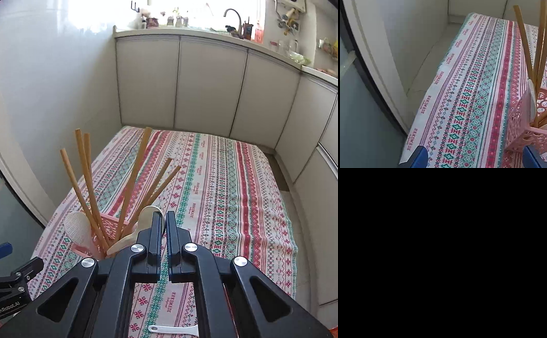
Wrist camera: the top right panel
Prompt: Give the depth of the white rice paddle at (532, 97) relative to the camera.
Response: 5.8 in

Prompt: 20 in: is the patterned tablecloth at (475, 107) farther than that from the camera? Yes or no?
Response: no

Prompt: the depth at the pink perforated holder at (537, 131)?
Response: 5.6 in

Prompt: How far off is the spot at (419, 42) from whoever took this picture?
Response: 29.2 in

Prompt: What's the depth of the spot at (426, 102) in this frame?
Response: 11.4 in

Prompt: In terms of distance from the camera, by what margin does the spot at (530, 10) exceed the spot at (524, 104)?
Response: 25.8 in

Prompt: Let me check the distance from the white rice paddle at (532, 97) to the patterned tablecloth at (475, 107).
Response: 5.5 in

